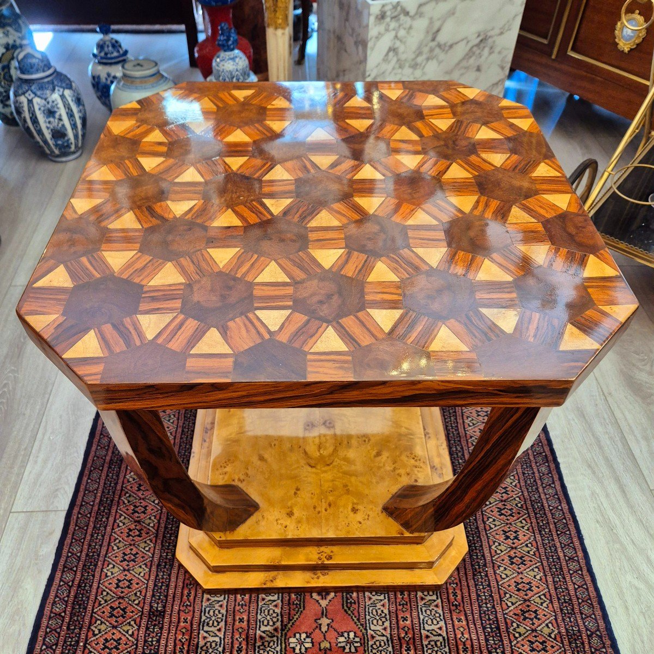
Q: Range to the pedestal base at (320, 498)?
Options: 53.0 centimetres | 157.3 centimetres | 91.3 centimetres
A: 157.3 centimetres
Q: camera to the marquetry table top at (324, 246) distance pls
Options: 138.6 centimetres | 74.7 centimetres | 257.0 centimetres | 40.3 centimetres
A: 138.6 centimetres
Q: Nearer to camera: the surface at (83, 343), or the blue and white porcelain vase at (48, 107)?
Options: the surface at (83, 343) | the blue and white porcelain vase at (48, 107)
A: the surface at (83, 343)
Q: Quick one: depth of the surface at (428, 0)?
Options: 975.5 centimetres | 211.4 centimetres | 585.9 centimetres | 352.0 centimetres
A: 211.4 centimetres
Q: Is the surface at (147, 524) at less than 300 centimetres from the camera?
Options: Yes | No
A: Yes
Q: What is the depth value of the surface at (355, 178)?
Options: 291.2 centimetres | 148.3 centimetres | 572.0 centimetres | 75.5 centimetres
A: 148.3 centimetres
